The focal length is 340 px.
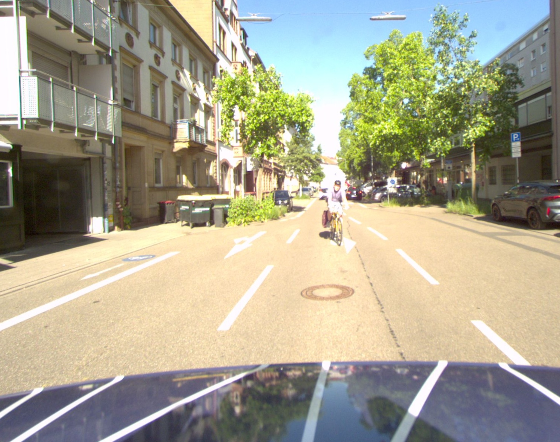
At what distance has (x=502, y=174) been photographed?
949 inches

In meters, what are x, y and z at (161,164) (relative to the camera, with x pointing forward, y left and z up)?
(17.97, 5.71, 2.86)

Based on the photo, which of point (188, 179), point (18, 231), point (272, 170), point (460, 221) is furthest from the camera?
point (272, 170)

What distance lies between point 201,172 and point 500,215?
1711 centimetres

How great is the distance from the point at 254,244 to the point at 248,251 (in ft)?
3.64

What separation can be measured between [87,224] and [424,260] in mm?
11649

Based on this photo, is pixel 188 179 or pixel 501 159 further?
pixel 501 159

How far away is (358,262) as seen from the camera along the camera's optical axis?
24.4ft

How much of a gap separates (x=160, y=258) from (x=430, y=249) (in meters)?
7.02

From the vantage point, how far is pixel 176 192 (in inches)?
755

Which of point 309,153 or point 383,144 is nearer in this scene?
point 383,144

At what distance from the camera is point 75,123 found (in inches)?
395

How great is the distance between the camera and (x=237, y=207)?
51.9 ft

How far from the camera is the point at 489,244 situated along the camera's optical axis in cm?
875

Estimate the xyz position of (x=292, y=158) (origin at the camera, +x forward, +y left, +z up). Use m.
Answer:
(40.39, -1.72, 7.45)

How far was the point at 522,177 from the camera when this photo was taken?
76.0 feet

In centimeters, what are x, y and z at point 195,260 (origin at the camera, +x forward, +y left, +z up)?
(896, 199, -94)

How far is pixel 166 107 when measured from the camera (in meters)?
18.0

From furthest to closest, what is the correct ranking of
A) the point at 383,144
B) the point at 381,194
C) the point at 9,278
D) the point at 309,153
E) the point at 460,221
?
the point at 309,153
the point at 381,194
the point at 383,144
the point at 460,221
the point at 9,278

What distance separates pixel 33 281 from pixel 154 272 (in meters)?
2.22

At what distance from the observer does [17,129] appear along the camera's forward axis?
8850 millimetres

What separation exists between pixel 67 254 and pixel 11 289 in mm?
3287

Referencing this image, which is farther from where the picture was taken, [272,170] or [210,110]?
[272,170]
